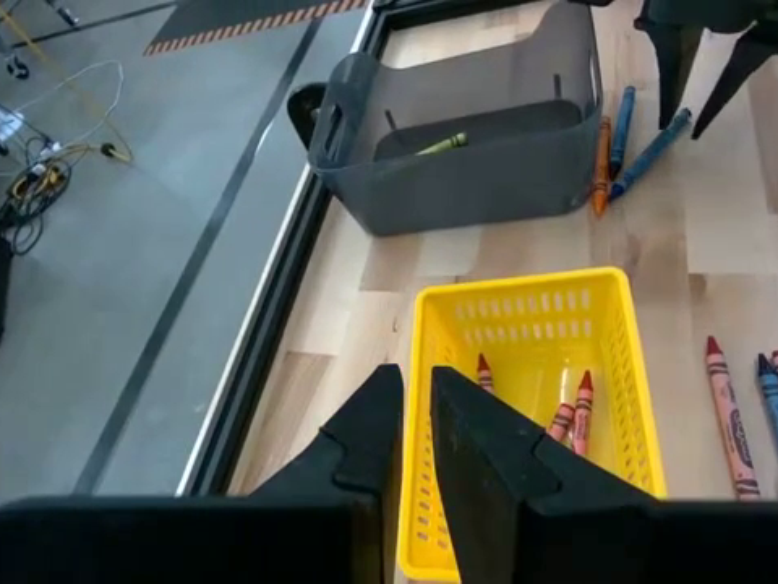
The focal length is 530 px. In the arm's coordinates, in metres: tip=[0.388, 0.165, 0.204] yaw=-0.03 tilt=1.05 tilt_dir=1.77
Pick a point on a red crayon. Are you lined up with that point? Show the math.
Red crayon: at (585, 395)
Where the gripper would land, going straight down: (543, 570)
Gap right in the image ≈ 0.041 m
Gap up in the image ≈ 0.082 m
Image right, in the arm's axes = (cos(yaw), sin(yaw)) = (cos(-0.03), sin(-0.03)) = (1.000, -0.030)
Image up, in the arm's axes = (-sin(yaw), cos(yaw)) = (0.030, 1.000)
Move = gap right · image right + gap up · image up = 0.041 · (1.000, -0.030) + 0.082 · (0.030, 1.000) = (0.043, 0.081) m
New position = tip + move = (0.388, 0.165) + (0.043, 0.081) = (0.431, 0.246) m
Distance to move = √(0.043² + 0.081²) = 0.092 m
Lined up (within 0.02 m)? 0.092 ≥ 0.02, so no
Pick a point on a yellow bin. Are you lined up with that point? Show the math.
Yellow bin: at (550, 325)
Where the gripper would land, going straight down: (543, 570)
Gap right in the image ≈ 0.030 m
Gap up in the image ≈ 0.124 m
Image right, in the arm's axes = (cos(yaw), sin(yaw)) = (cos(-0.03), sin(-0.03)) = (1.000, -0.030)
Image up, in the arm's axes = (-sin(yaw), cos(yaw)) = (0.030, 1.000)
Move = gap right · image right + gap up · image up = 0.030 · (1.000, -0.030) + 0.124 · (0.030, 1.000) = (0.034, 0.123) m
New position = tip + move = (0.388, 0.165) + (0.034, 0.123) = (0.422, 0.288) m
Distance to move = √(0.034² + 0.123²) = 0.128 m
Lined up (within 0.02 m)? 0.128 ≥ 0.02, so no
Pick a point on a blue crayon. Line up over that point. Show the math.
Blue crayon: at (654, 151)
Where the gripper would land, going straight down: (543, 570)
Gap right in the image ≈ 0.127 m
Gap up in the image ≈ 0.251 m
Image right, in the arm's axes = (cos(yaw), sin(yaw)) = (cos(-0.03), sin(-0.03)) = (1.000, -0.030)
Image up, in the arm's axes = (-sin(yaw), cos(yaw)) = (0.030, 1.000)
Move = gap right · image right + gap up · image up = 0.127 · (1.000, -0.030) + 0.251 · (0.030, 1.000) = (0.135, 0.247) m
New position = tip + move = (0.388, 0.165) + (0.135, 0.247) = (0.523, 0.412) m
Distance to move = √(0.135² + 0.247²) = 0.281 m
Lined up before the move (within 0.02 m)? 0.281 ≥ 0.02, so no
